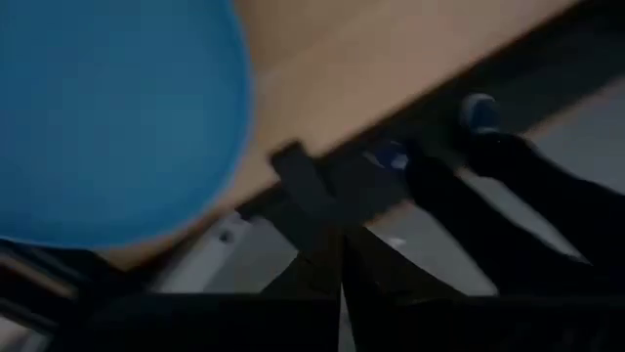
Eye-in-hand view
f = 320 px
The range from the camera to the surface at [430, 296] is 57 millimetres.
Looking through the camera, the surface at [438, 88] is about 209 millimetres away.
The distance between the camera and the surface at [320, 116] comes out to 211 millimetres.
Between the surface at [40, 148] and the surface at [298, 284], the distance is 207 millimetres.
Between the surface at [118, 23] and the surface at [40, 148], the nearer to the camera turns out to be the surface at [118, 23].
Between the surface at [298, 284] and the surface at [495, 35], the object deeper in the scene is the surface at [495, 35].
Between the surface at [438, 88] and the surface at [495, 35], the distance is 44 millimetres.
